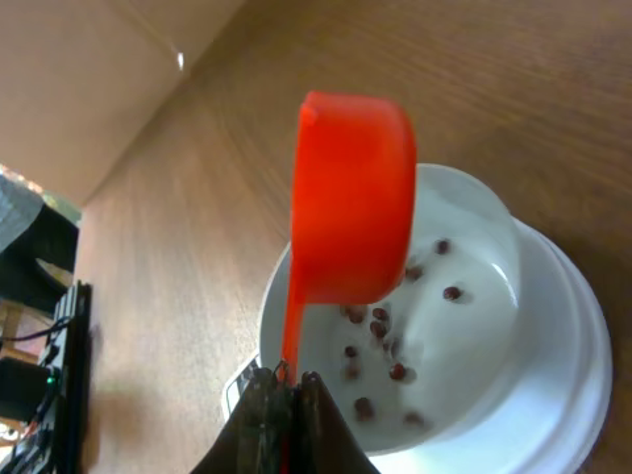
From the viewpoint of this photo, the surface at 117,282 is 579 mm away.
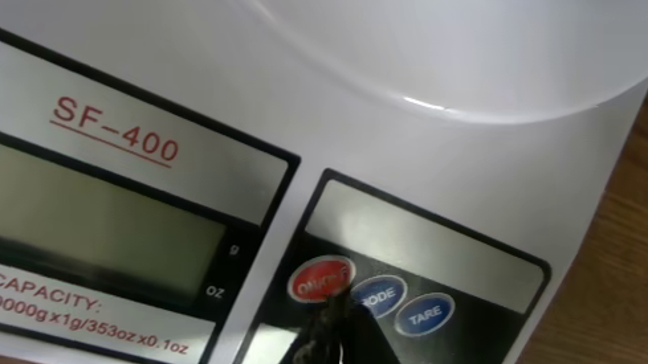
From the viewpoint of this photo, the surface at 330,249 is 98 mm away.
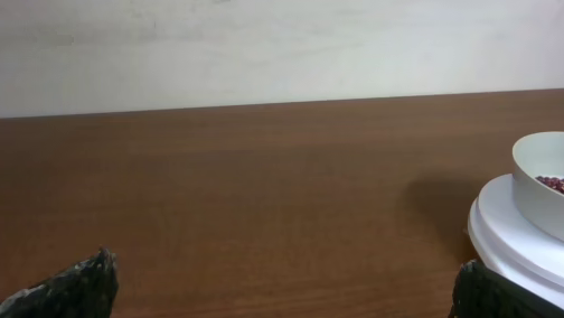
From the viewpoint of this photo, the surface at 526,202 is 283 mm away.
